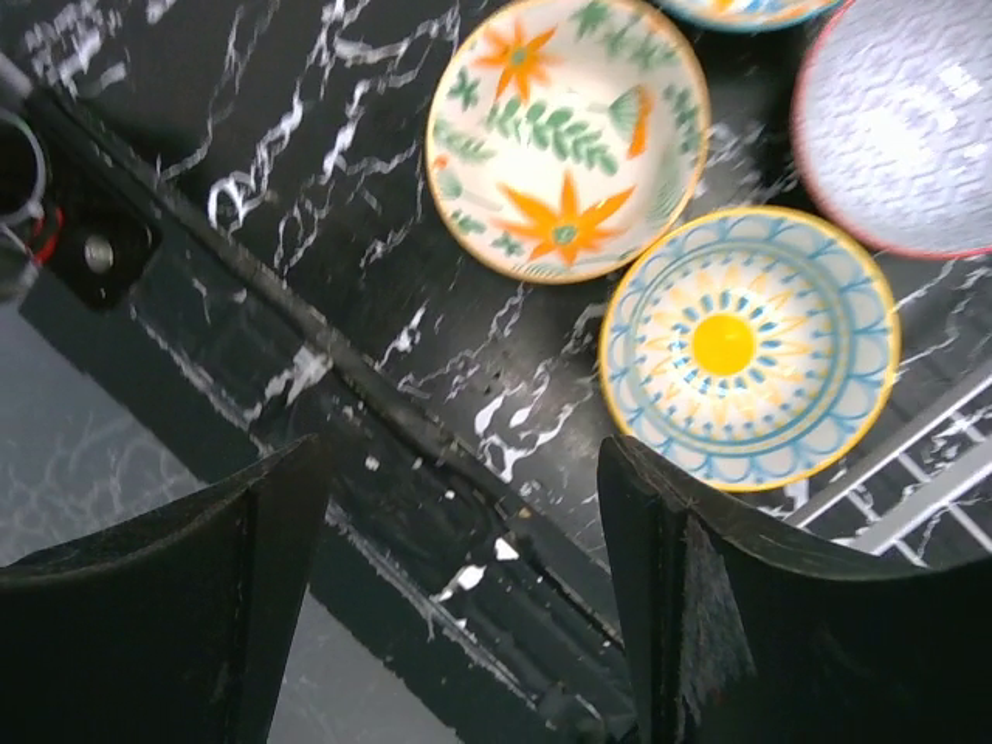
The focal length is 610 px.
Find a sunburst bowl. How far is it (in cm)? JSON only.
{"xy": [749, 344], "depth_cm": 30.2}
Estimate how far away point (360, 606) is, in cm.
38.2
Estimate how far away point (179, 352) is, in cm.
38.1
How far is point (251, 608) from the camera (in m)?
0.101
